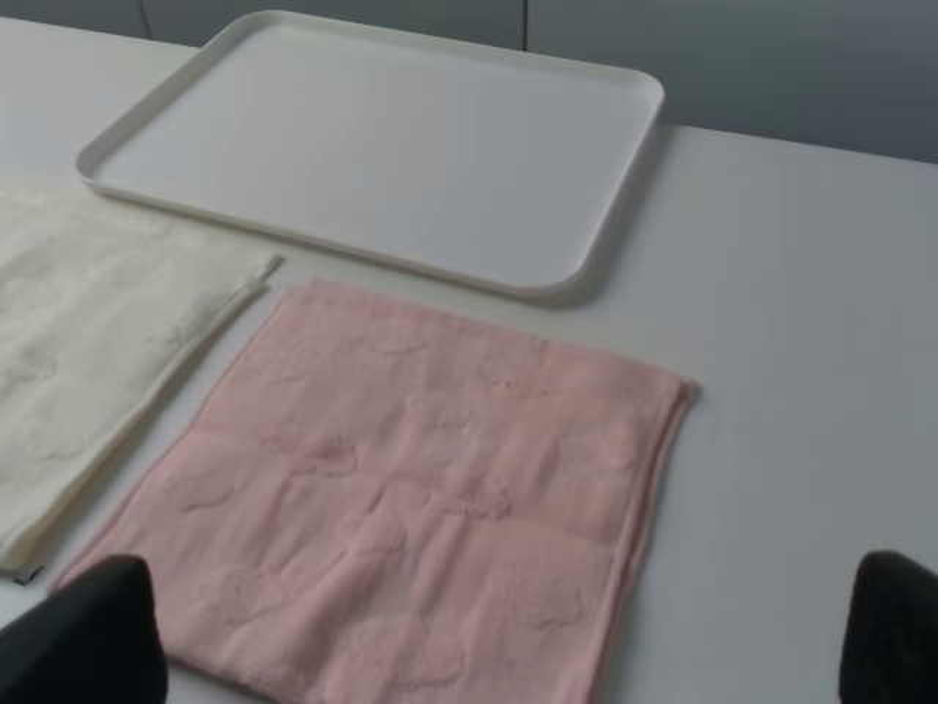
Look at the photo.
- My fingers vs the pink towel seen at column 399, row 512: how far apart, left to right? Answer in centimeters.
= left: 3.6
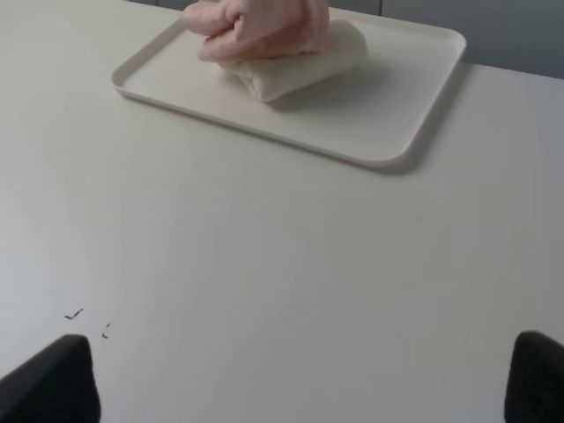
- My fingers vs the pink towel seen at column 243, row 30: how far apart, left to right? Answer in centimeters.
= left: 3.7
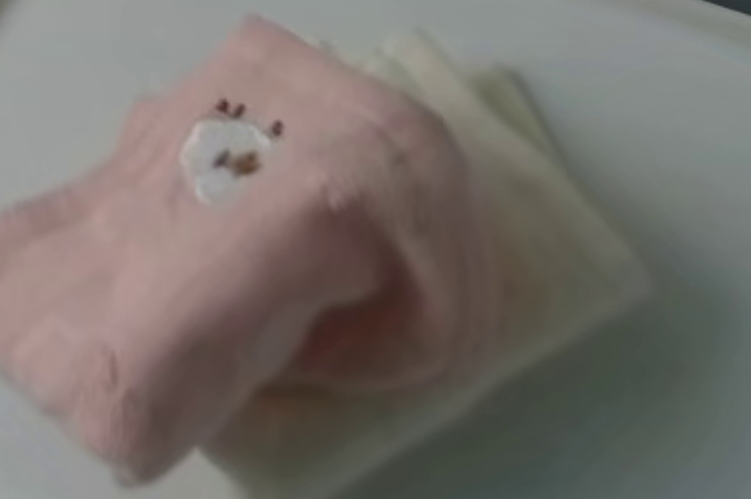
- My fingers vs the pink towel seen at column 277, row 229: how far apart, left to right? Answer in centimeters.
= left: 1.4
